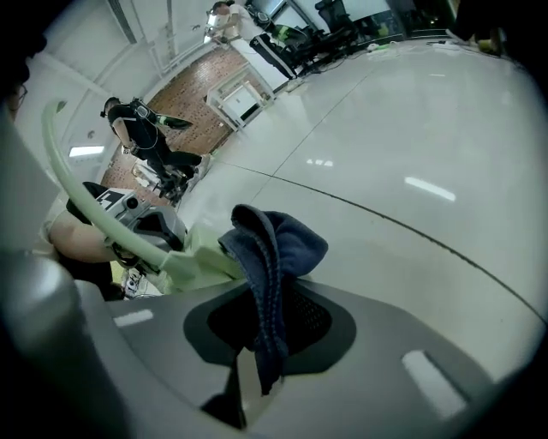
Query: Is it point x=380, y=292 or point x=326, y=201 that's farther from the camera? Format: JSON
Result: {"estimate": "point x=326, y=201"}
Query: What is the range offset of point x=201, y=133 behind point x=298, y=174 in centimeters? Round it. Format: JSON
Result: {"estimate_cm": 266}
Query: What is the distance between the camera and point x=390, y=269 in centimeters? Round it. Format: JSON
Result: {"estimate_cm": 9}
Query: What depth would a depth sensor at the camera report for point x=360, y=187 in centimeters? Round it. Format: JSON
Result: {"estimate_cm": 15}
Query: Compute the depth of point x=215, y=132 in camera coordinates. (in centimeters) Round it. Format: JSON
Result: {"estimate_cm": 308}
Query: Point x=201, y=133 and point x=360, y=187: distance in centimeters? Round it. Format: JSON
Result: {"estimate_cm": 411}
